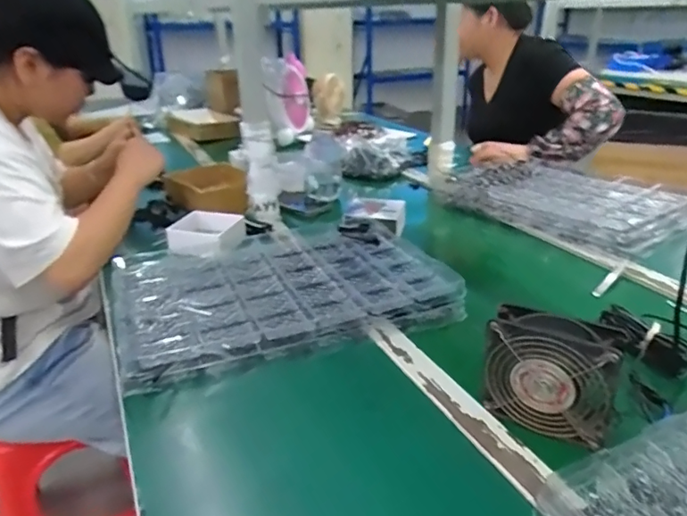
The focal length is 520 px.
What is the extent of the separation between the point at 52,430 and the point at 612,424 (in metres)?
0.943

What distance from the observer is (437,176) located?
1.240m

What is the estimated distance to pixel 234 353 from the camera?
0.619m

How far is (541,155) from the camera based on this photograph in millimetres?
1429

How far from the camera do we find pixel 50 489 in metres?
1.500

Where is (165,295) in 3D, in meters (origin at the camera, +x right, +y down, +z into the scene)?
(-0.252, 0.054, 0.737)

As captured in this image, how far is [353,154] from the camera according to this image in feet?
4.856

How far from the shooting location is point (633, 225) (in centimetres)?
89.1

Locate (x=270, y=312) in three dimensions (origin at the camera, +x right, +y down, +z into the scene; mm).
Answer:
(-98, 74, 699)

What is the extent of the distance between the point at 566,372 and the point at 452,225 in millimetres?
810

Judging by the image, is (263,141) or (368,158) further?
(368,158)

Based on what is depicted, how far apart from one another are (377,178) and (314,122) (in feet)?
2.756

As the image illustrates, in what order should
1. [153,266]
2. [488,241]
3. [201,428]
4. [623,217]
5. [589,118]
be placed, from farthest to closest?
[589,118]
[488,241]
[623,217]
[153,266]
[201,428]

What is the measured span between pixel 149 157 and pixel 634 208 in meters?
0.967

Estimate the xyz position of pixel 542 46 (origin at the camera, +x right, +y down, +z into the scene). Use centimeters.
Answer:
(56.2, -59.5, 146.7)

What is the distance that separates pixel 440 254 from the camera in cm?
138.0

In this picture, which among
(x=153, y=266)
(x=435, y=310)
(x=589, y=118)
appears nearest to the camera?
(x=435, y=310)

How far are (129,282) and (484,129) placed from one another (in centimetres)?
120.5

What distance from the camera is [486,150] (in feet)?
4.905

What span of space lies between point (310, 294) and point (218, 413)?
0.725ft

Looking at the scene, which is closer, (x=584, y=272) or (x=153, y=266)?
(x=153, y=266)

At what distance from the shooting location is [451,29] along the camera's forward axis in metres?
1.160

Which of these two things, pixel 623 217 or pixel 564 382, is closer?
pixel 564 382
